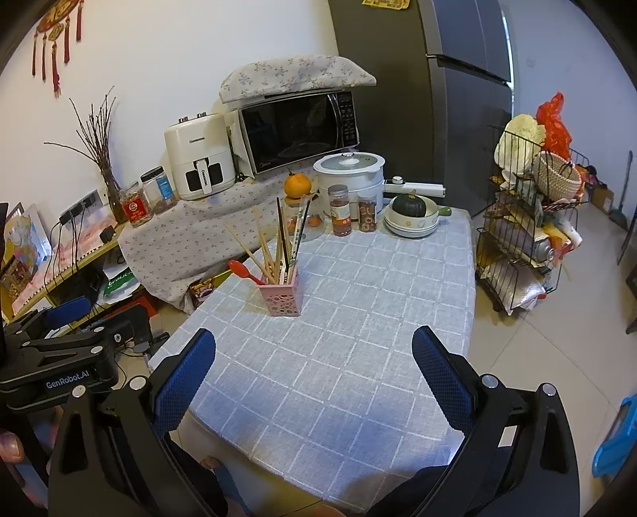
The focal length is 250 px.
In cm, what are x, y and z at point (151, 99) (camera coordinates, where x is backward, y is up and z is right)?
(-68.0, 68.8, -67.9)

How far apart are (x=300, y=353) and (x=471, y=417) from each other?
0.424 metres

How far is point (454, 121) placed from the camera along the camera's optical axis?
70.2 centimetres

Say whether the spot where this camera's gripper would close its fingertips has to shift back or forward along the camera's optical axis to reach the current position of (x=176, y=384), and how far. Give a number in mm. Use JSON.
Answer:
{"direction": "back", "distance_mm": 54}

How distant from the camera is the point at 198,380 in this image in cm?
9.1

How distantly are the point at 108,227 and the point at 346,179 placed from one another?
904 millimetres

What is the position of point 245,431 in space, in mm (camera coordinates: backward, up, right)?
(-337, -289, -117)

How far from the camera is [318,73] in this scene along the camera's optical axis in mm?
679

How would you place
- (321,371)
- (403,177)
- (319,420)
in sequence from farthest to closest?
(403,177)
(321,371)
(319,420)

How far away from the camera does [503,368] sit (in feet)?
1.782

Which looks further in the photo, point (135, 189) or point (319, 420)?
point (135, 189)

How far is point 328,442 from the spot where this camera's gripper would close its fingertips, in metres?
0.306

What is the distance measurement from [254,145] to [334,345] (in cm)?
67.0

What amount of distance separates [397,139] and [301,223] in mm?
733

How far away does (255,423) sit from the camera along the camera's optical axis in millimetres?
348

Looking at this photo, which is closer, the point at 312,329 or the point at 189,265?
the point at 312,329

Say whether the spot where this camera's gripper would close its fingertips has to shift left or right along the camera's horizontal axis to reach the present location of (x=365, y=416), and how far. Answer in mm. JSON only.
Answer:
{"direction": "right", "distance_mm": 82}

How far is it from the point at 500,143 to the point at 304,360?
2.671ft

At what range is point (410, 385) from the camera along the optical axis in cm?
36.4

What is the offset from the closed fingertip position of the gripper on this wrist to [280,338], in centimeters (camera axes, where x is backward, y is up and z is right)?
(-36.0, -12.0, -7.0)

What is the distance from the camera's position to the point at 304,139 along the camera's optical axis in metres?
0.816

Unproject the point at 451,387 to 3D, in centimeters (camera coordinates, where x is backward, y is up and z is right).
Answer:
(-7.3, -4.7, 5.1)

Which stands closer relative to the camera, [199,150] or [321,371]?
[321,371]

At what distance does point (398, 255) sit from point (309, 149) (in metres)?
0.520

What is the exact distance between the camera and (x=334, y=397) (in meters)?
0.374

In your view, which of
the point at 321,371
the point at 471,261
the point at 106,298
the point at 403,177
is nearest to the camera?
the point at 321,371

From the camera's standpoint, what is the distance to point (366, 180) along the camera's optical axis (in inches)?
27.42
